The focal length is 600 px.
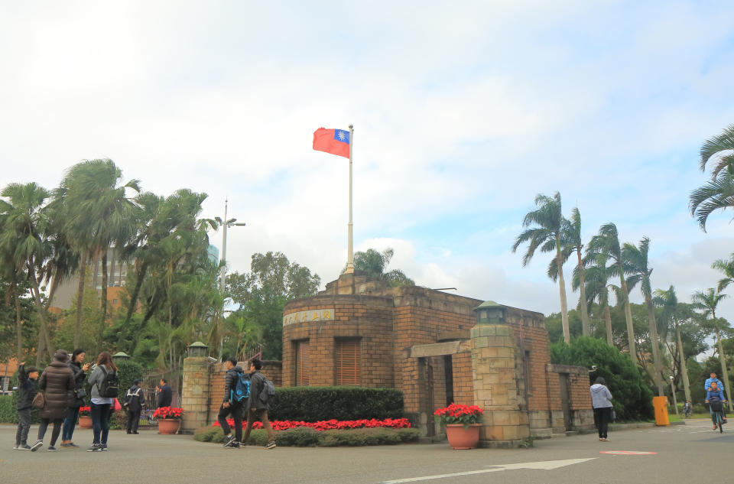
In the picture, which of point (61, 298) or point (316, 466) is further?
point (61, 298)

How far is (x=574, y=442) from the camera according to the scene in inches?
551

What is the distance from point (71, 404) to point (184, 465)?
294 cm

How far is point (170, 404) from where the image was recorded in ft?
57.1

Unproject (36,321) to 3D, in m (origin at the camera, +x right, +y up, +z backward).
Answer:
(-19.94, -4.80, -36.09)

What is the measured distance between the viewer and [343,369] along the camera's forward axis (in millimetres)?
16406

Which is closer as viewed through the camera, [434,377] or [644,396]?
[434,377]

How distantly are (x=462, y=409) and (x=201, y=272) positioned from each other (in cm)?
2675

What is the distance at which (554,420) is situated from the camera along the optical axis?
60.1 feet

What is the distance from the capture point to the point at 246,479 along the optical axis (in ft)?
21.3

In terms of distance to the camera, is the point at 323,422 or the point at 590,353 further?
the point at 590,353

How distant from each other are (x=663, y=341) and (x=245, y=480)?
194 ft

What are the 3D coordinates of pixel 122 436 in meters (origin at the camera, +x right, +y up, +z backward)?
(-6.21, -4.94, -15.21)

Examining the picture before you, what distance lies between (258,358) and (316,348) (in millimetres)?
1698

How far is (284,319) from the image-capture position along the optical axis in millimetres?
17656

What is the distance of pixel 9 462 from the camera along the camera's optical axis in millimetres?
7691

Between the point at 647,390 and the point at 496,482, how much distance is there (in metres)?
20.9

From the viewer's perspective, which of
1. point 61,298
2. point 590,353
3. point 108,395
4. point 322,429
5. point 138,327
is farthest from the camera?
point 61,298

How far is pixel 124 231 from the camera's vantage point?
26.0m

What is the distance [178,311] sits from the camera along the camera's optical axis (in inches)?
1329

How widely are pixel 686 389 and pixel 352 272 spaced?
40.5m

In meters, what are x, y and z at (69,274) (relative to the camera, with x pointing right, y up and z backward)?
(-14.20, -1.57, -28.61)

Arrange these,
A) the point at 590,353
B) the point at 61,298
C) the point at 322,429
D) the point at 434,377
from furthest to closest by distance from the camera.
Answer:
the point at 61,298 > the point at 590,353 > the point at 434,377 > the point at 322,429
